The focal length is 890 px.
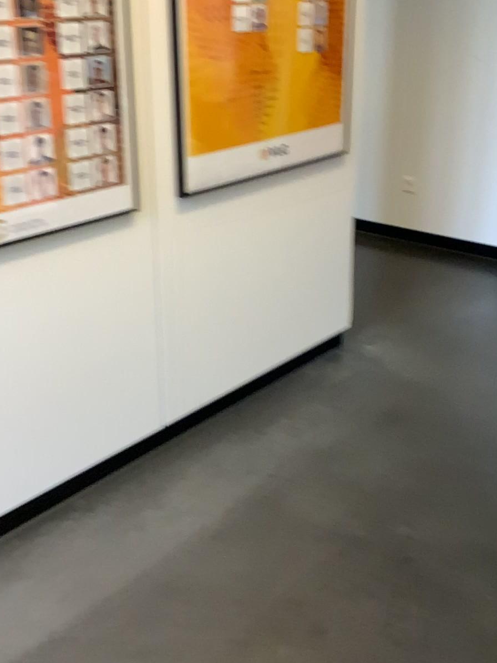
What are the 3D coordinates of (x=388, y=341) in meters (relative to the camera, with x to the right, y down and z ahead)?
(0.61, 0.04, 3.87)

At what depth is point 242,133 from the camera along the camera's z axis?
287cm

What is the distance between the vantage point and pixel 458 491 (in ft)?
9.13

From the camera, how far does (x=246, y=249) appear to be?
308cm

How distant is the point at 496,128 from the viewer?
4.65m

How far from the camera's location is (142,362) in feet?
9.23

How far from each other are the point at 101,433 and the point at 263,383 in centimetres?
87

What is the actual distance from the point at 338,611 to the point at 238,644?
28cm

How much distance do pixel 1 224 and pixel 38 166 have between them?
18cm

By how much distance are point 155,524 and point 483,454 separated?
1141 millimetres

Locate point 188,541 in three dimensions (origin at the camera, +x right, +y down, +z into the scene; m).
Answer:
(-0.17, 0.60, 2.55)

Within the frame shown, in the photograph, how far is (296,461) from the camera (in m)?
2.95

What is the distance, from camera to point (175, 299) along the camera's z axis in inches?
113

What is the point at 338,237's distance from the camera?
11.6 ft

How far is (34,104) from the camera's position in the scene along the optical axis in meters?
2.22

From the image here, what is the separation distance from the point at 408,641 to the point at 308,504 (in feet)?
2.11

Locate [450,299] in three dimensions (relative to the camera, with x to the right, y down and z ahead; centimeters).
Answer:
(100, -16, 434)
